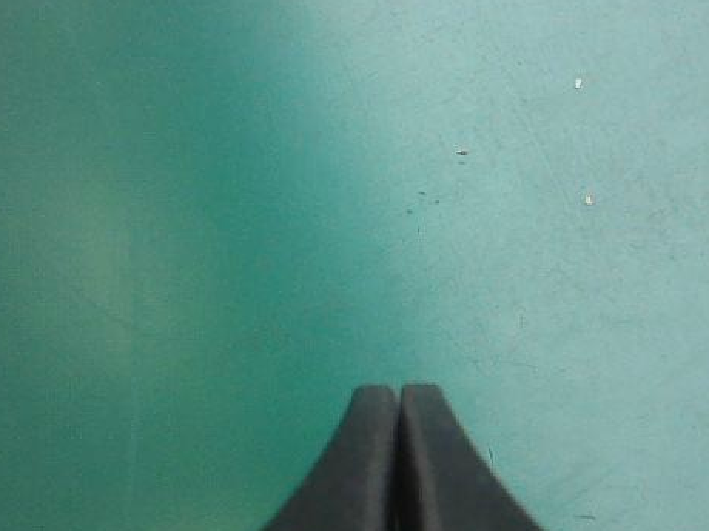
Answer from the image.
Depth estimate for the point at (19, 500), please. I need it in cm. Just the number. 40.6
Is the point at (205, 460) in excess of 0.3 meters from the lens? Yes
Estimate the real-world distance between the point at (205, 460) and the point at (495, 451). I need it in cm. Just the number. 14.5
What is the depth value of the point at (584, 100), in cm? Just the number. 42.2
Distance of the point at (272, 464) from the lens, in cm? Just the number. 38.6
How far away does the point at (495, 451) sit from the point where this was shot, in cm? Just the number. 36.5
